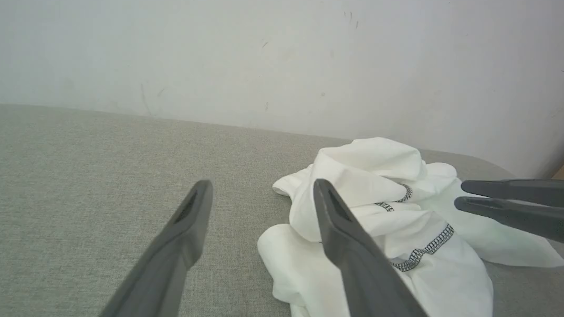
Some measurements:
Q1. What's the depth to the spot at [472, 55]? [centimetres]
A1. 61.2 cm.

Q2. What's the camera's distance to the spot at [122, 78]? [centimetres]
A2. 50.4 cm.

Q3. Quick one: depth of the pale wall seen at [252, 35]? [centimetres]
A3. 50.1 cm.

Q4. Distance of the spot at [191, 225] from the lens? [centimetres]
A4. 8.0 cm.

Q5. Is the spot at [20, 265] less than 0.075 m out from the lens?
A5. No.

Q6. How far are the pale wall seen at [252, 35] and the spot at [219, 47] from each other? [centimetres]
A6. 7.0 cm.

